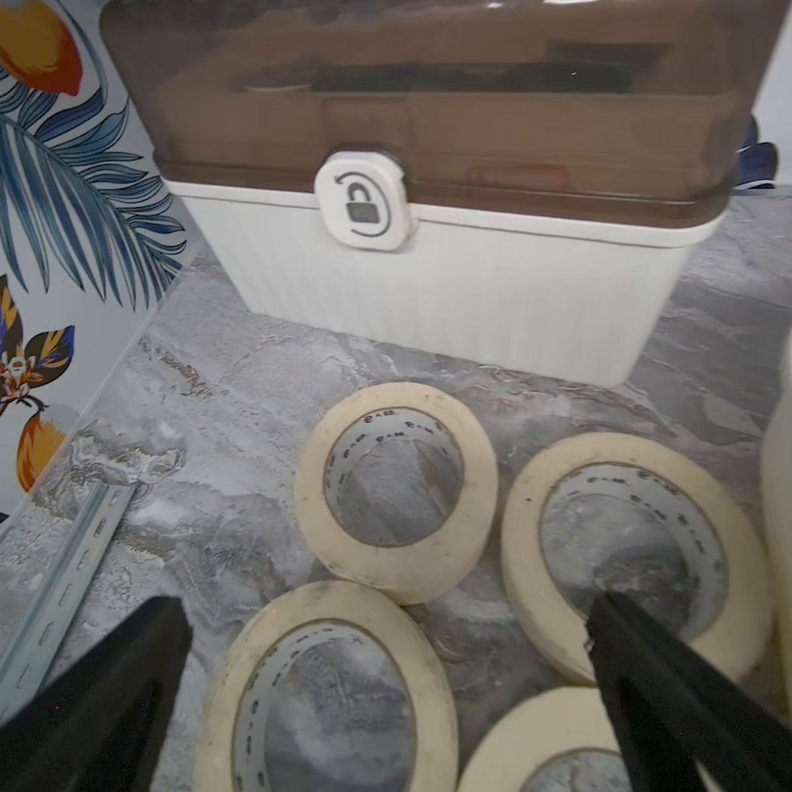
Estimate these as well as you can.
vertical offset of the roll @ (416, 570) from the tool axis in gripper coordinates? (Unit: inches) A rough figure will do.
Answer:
Move the gripper 4 inches down.
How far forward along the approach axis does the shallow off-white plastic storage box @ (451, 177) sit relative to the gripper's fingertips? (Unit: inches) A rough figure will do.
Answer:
7 inches.
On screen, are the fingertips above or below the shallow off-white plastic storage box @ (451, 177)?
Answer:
The fingertips appear below the shallow off-white plastic storage box @ (451, 177) in the photo.
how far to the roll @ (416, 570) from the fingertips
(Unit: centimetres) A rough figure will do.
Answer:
It's 13 centimetres.
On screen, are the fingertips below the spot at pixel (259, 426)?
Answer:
Yes.
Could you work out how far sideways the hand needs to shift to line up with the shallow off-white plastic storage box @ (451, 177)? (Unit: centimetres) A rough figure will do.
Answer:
I'd say 3 centimetres right.
